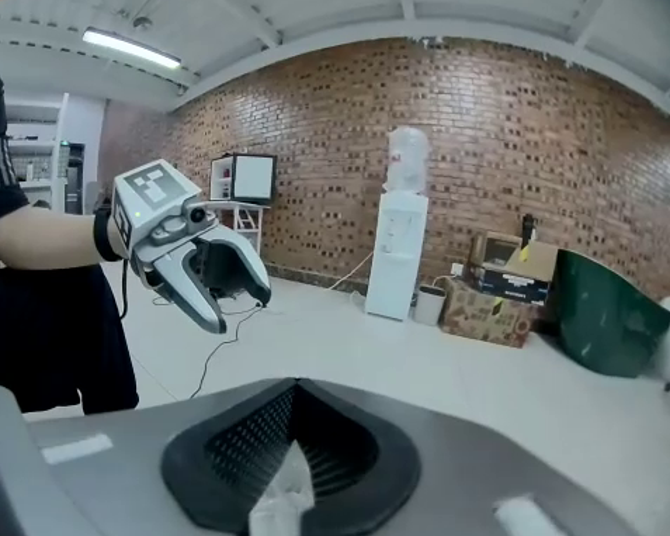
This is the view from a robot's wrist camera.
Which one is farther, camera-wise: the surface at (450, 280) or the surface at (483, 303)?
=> The surface at (450, 280).
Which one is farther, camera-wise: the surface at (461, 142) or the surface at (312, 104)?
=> The surface at (312, 104).
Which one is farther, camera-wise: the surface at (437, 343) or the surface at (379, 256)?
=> The surface at (379, 256).
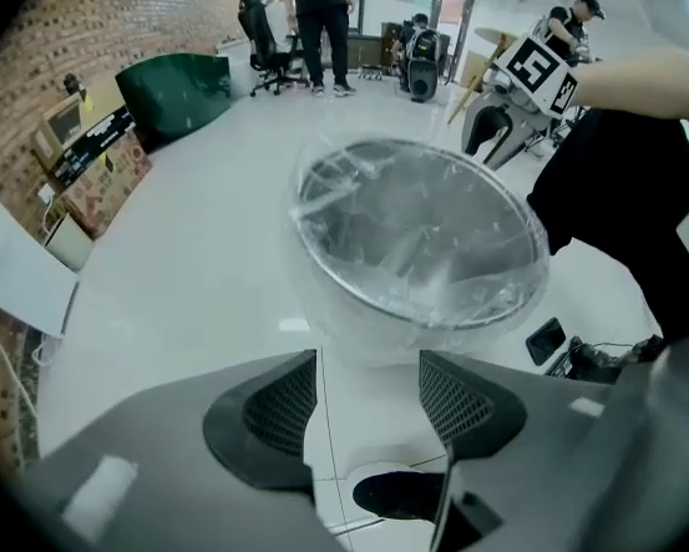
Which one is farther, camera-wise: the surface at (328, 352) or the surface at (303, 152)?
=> The surface at (303, 152).
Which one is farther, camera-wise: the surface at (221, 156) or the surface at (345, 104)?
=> The surface at (345, 104).
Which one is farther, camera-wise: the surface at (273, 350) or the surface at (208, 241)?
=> The surface at (208, 241).
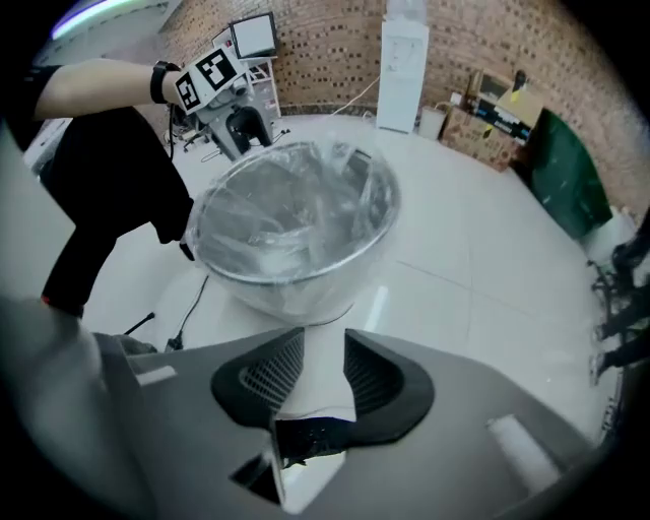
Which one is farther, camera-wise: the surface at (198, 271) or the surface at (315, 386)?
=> The surface at (198, 271).
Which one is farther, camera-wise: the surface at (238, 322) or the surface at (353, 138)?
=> The surface at (353, 138).
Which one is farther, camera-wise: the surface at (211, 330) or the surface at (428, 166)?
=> The surface at (428, 166).
